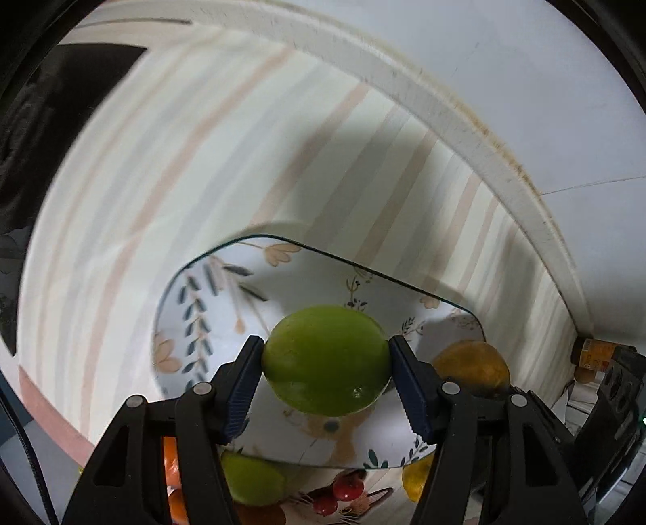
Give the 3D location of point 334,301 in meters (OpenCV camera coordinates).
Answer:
(0.006, 0.019, 0.170)

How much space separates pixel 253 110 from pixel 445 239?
0.195 m

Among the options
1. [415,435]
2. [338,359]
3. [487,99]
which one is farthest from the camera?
[415,435]

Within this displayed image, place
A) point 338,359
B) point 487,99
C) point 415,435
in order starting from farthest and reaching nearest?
point 415,435, point 487,99, point 338,359

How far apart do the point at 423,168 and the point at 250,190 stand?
0.147 m

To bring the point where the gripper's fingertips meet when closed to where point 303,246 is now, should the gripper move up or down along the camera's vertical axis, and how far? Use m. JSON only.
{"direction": "up", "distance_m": 0.051}

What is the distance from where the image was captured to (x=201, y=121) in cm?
15.1

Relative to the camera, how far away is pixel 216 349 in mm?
154

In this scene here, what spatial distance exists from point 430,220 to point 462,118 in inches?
3.90

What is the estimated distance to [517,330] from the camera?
0.235 m

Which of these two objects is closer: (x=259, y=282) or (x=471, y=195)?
(x=259, y=282)

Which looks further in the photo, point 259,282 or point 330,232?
point 330,232

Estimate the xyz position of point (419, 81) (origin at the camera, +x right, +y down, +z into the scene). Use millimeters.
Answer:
(78, -159, 148)

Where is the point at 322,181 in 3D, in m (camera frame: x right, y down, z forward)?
(-0.002, -0.068, 0.175)

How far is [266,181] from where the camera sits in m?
0.166

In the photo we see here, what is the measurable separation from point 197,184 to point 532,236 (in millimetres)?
355

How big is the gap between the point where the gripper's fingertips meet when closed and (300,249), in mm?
54

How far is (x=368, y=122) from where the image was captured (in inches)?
7.12

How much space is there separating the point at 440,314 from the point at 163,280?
20.9 cm

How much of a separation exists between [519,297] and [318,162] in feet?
0.889

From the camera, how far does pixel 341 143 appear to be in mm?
177

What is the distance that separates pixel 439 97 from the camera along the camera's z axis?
0.152 meters

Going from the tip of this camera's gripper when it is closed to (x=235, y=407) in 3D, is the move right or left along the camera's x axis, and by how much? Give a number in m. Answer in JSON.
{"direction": "left", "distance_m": 0.030}

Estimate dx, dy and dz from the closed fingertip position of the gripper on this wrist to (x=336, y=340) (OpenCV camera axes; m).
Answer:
(0.005, -0.009, -0.035)

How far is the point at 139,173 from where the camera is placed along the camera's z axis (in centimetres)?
14.2

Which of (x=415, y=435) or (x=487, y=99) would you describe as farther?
(x=415, y=435)

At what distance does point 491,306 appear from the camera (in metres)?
0.219
